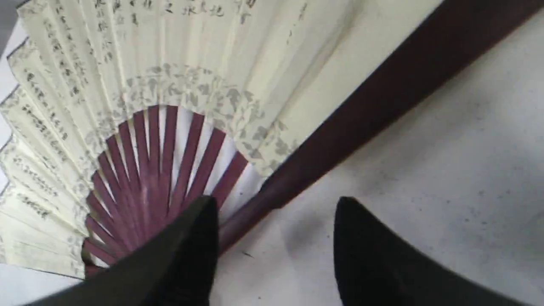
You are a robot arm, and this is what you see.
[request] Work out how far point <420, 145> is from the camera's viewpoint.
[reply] Seen from the camera, point <420, 145> lies at a depth of 5.2 inches.
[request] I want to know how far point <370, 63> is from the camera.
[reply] Along the camera's viewing axis, point <370, 63> is 5.2 inches out.
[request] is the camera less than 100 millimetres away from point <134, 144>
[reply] No.
